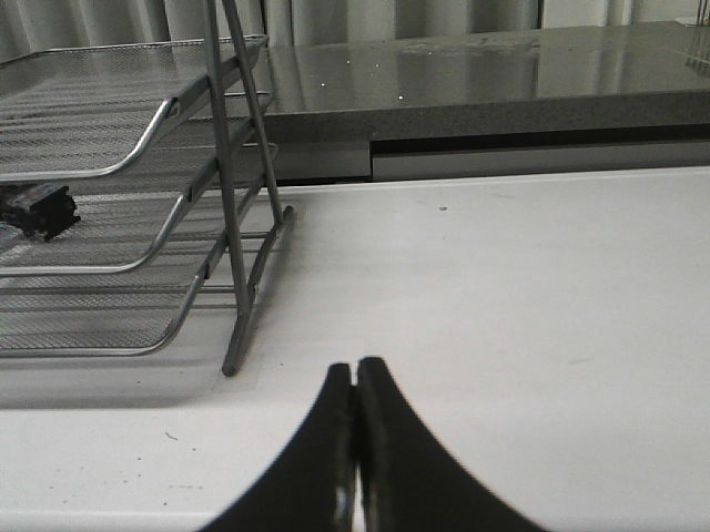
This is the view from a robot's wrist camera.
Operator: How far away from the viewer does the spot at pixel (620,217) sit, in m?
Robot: 0.56 metres
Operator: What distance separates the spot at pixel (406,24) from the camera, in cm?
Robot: 124 centimetres
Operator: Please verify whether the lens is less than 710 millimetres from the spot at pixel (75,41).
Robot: no
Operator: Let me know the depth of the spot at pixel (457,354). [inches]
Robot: 15 inches
